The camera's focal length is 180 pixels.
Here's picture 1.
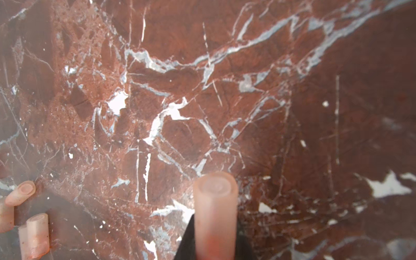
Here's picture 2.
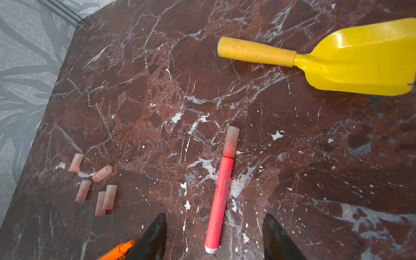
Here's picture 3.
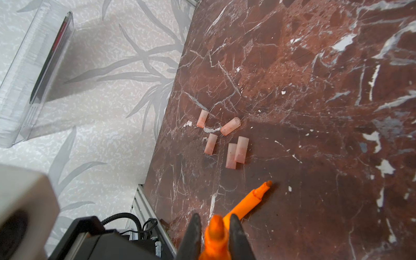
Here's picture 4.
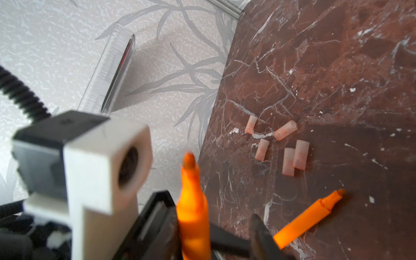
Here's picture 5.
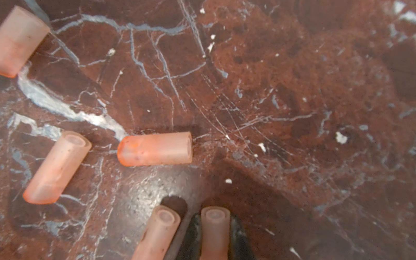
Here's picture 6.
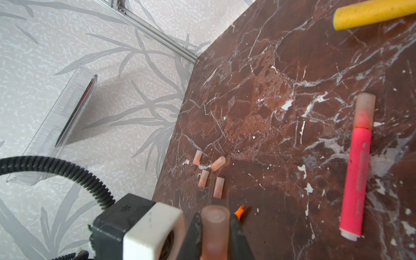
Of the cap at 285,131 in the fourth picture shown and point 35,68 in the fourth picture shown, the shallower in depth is the cap at 285,131 in the fourth picture shown.
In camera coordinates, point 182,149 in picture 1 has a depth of eleven centimetres.
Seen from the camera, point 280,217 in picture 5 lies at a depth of ten centimetres.
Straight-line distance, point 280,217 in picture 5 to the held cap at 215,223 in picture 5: four centimetres.
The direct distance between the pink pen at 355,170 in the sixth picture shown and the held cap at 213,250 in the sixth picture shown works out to sixteen centimetres.
